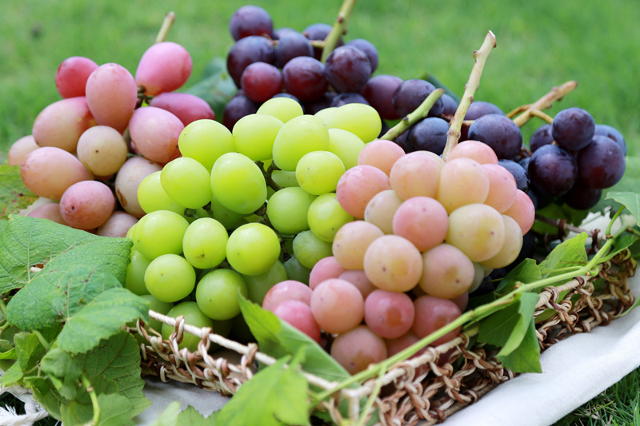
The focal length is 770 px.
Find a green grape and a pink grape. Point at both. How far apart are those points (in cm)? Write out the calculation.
Green grape: pixel (238, 183), depth ≈ 29.7 cm
Pink grape: pixel (111, 95), depth ≈ 35.4 cm
Gap across the image ≈ 7.8 cm
Depth gap = 35.4 - 29.7 = 5.7 cm
Straight-line distance = sqrt(gap across the image^2 + depth gap^2) = sqrt(7.8^2 + 5.7^2) = 9.7 cm
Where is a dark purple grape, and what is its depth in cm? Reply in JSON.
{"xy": [498, 134], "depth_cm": 33.5}
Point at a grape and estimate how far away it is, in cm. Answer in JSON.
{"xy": [50, 172], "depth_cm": 34.6}
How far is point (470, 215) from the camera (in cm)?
27.0
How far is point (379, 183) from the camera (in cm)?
28.9
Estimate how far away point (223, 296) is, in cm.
29.4
